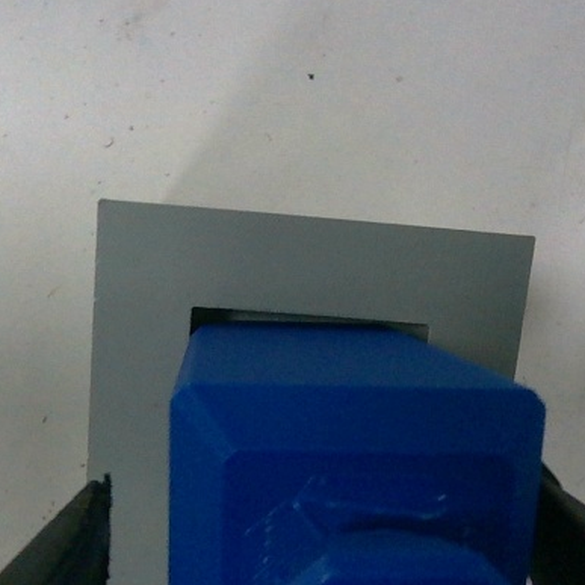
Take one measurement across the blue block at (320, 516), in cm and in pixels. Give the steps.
True size ≈ 4.7 cm
Endpoints: (171, 515), (532, 519)
Size in pixels = √((532 − 171)² + (519 − 515)²) = 361 px
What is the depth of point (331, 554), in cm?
6.6
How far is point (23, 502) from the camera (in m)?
0.212
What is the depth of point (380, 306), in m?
0.126
